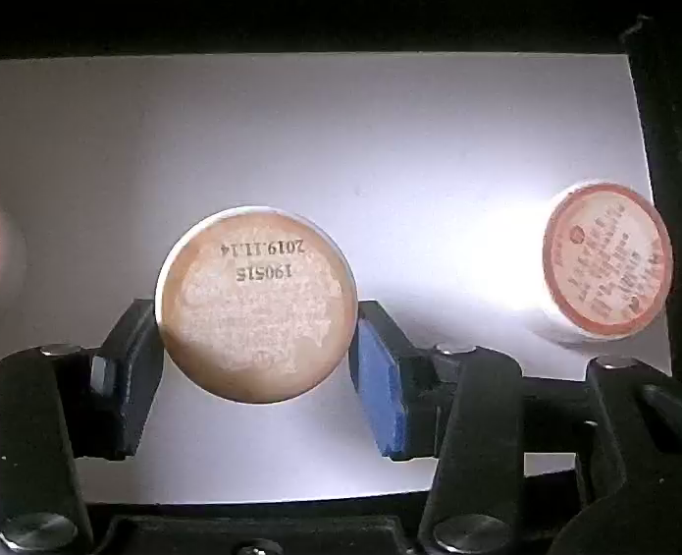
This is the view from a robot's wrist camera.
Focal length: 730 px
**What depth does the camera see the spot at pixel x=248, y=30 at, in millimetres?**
185

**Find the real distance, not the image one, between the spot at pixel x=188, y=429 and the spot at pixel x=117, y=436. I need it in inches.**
2.6

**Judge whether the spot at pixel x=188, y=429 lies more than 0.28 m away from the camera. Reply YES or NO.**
NO.

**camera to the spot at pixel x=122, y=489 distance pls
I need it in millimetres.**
169

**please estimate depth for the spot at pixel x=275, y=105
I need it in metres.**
0.187

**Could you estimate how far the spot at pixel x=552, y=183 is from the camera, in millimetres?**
196

